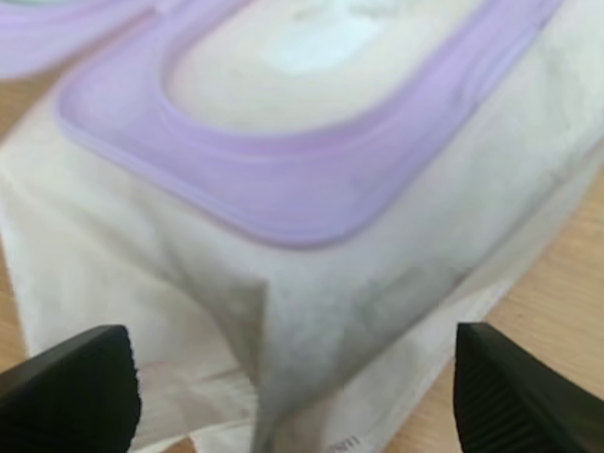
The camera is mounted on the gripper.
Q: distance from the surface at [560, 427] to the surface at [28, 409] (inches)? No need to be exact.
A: 3 in
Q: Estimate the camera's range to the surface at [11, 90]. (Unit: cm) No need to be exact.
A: 21 cm
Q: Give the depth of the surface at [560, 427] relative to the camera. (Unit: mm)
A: 67 mm
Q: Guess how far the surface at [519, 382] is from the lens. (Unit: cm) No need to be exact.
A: 8 cm
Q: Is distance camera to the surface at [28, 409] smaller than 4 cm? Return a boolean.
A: false
